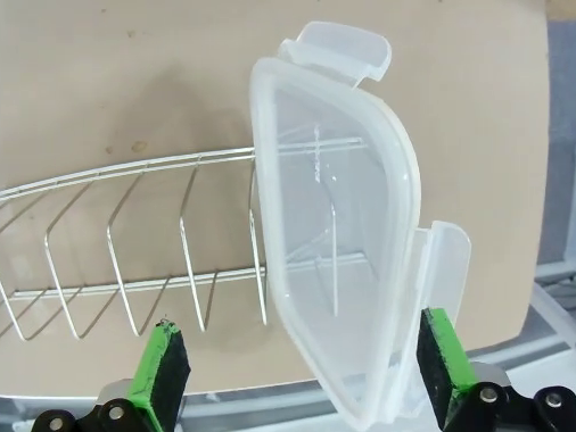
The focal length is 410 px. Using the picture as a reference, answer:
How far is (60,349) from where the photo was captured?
32.2 cm

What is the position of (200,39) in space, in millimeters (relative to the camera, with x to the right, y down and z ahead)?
(-58, -116, 251)

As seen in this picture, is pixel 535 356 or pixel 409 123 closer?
pixel 409 123

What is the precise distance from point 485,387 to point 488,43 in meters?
0.261

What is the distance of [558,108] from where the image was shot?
118.1 cm

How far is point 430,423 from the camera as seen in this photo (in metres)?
1.329

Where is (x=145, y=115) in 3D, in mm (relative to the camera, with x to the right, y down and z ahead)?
(-97, -68, 265)

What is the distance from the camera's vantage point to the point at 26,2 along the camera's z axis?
0.228 metres

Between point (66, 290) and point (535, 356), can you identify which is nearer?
point (66, 290)

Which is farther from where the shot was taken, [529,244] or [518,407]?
[529,244]

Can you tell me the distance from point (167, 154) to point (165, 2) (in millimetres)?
104

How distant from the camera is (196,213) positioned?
0.952 ft

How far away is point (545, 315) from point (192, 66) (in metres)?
0.795

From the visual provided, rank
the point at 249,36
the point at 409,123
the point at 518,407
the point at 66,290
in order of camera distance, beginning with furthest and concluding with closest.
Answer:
the point at 66,290, the point at 409,123, the point at 249,36, the point at 518,407

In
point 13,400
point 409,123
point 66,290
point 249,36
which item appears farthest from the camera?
point 13,400

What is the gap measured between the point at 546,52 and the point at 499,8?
5.6 centimetres

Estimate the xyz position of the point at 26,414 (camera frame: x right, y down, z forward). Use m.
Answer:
(-1.173, 0.854, 1.427)

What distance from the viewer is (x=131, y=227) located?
290mm

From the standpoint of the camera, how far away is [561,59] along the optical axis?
1120mm

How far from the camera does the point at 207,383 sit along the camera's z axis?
1.128ft

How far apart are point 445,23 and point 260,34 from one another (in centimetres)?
12.9

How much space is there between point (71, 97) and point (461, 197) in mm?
297

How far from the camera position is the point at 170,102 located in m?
0.264
